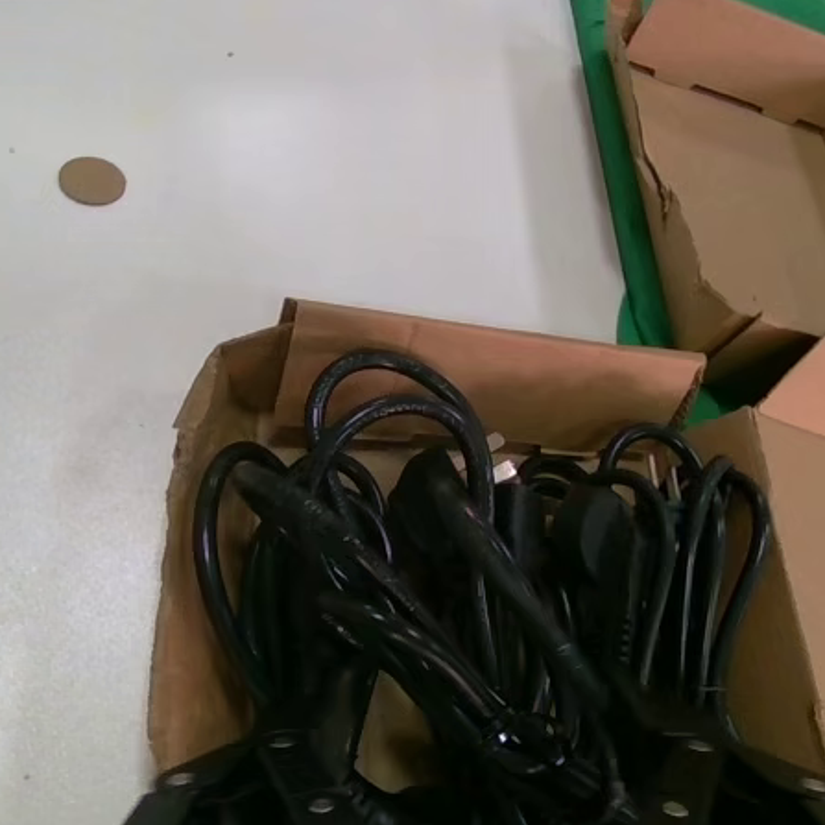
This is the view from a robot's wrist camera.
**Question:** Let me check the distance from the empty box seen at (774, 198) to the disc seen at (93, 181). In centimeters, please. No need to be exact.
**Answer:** about 39 centimeters

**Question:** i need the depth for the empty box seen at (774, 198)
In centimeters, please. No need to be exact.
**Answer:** about 45 centimeters

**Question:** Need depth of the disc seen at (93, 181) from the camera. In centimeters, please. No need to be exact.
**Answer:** about 30 centimeters

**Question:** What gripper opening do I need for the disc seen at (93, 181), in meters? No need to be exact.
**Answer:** about 0.03 meters

